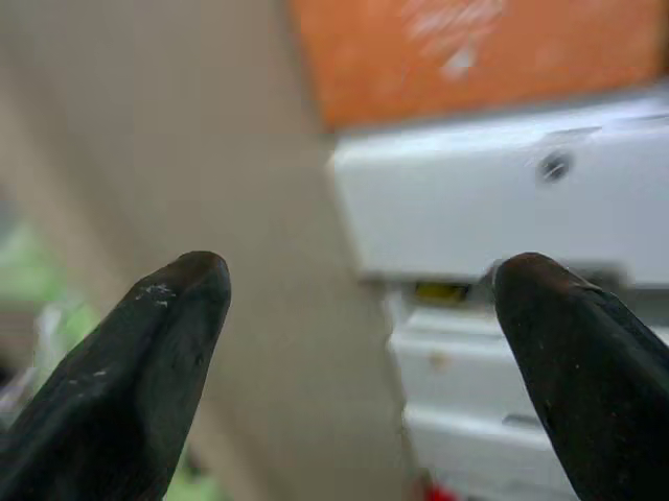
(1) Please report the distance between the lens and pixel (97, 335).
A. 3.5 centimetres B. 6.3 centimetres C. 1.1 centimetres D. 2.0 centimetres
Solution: B
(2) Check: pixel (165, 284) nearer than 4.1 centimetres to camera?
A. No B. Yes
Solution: A
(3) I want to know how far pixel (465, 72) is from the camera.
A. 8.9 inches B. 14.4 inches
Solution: B
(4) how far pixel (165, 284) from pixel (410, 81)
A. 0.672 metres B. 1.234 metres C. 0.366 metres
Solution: C
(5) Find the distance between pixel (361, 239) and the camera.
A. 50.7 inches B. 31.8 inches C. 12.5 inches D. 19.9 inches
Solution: D
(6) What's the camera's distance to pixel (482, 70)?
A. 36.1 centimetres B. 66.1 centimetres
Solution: A
